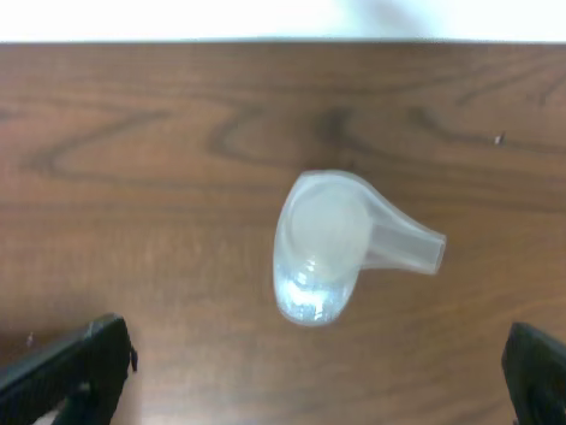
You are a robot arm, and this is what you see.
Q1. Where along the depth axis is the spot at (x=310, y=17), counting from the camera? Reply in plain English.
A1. About 0.308 m.

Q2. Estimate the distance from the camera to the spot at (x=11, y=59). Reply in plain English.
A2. Depth: 0.326 m.

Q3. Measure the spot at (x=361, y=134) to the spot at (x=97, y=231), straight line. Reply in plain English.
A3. My estimate is 0.217 m.

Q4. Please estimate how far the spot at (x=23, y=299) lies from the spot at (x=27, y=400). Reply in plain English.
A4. It's about 0.262 m.

